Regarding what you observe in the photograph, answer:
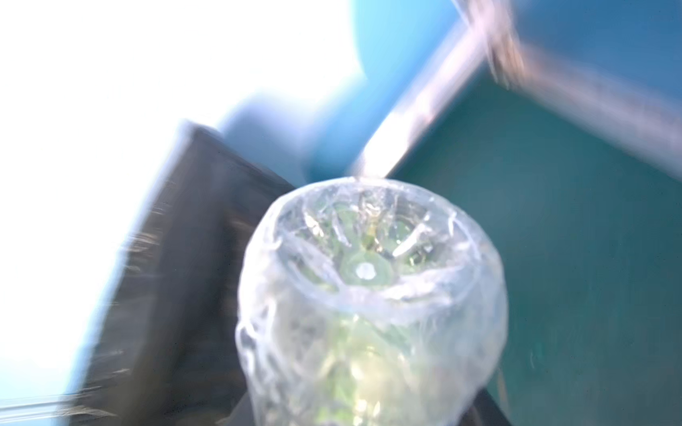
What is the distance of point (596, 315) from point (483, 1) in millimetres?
418

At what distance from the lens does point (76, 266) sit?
1.656 feet

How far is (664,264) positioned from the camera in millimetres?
258

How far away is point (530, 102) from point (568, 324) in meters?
0.30

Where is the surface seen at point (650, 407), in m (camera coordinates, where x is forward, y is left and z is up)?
(0.245, -0.293, -0.173)

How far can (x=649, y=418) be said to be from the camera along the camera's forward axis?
0.799ft

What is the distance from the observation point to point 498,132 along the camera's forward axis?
1.421 ft

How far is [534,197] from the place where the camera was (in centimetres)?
36.6

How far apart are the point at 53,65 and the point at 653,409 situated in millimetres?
709

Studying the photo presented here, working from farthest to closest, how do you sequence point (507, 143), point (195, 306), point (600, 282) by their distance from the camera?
point (507, 143), point (600, 282), point (195, 306)

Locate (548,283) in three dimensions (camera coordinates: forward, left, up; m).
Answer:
(0.329, -0.263, -0.083)

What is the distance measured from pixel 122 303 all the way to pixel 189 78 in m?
0.29

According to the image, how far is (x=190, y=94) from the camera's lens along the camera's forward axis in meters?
0.38

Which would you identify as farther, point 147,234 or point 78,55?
point 78,55

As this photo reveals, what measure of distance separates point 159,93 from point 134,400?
339 millimetres

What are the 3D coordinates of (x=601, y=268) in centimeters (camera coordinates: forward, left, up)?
(29.4, -29.8, -6.0)

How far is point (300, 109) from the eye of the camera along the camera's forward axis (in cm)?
44.2

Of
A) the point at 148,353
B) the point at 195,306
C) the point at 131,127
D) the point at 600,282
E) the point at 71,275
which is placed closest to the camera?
the point at 148,353

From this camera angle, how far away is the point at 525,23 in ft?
1.23

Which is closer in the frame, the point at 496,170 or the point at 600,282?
the point at 600,282

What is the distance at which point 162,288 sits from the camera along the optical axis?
0.20 m

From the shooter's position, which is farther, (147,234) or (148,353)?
(147,234)

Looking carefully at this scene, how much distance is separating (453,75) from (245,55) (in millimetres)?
323
